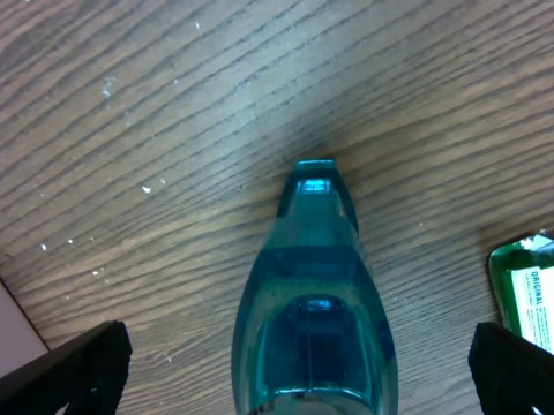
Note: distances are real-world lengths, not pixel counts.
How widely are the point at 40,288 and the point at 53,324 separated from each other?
2.5 cm

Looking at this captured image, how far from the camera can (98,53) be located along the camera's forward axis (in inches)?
7.66

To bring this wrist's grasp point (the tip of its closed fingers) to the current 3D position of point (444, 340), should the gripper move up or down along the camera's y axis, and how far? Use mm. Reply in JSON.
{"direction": "down", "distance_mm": 46}

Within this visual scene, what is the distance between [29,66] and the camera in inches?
7.87

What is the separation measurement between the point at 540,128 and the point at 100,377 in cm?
21.4

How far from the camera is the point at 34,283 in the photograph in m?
0.24

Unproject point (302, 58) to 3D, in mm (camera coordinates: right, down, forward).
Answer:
(13, -74, 185)

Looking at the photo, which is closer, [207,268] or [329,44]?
[329,44]

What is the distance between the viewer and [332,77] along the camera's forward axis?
186 mm

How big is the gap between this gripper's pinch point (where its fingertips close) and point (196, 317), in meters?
0.15

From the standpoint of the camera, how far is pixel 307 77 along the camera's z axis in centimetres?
18.8

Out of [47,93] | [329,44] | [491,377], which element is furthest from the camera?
[47,93]

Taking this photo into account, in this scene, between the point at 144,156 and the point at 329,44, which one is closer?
the point at 329,44

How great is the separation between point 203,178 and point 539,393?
17.4 centimetres

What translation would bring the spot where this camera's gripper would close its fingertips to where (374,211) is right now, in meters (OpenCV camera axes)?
(0.049, -0.032, 0.108)

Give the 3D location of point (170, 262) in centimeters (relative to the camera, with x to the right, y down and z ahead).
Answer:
(-6.2, 3.2, 22.3)

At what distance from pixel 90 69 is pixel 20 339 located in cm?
16.9

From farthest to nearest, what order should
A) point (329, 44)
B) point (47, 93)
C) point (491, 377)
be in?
point (47, 93)
point (329, 44)
point (491, 377)

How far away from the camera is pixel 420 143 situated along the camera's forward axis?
191 mm

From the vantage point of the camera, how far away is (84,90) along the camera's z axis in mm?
201

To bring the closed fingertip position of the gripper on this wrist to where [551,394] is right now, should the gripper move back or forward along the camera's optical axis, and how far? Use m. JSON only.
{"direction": "back", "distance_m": 0.031}

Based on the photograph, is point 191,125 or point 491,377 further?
point 191,125

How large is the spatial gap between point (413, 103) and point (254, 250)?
0.383ft

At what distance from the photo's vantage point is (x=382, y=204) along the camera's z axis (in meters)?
0.20

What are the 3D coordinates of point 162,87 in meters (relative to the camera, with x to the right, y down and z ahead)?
(-0.059, -0.062, 0.196)

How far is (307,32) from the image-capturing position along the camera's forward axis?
18.2 cm
